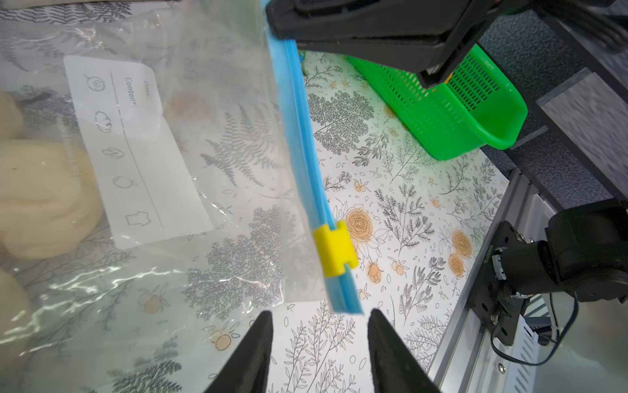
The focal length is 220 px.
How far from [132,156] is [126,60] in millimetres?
124

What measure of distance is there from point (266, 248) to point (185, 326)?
0.273ft

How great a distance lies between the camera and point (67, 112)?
0.198 m

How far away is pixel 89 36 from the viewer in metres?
0.237

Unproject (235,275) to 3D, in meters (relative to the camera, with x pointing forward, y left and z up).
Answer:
(0.198, 0.073, -0.068)

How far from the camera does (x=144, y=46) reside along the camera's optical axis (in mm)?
259

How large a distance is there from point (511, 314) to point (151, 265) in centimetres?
42.4

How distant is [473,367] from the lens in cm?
25.6

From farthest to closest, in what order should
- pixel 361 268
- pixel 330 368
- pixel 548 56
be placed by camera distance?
pixel 548 56 > pixel 361 268 > pixel 330 368

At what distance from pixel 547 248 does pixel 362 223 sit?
0.249m

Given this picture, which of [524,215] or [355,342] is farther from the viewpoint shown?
[524,215]

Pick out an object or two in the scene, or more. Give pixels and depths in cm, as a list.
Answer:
- yellow slider (335, 248): 9.0 cm

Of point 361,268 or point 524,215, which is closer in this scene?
point 361,268

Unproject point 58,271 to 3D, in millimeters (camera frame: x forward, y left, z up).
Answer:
(155, 183, -51)

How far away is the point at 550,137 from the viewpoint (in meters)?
0.467

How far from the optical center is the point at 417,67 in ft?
0.358

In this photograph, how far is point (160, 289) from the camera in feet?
0.568

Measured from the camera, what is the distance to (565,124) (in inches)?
17.48
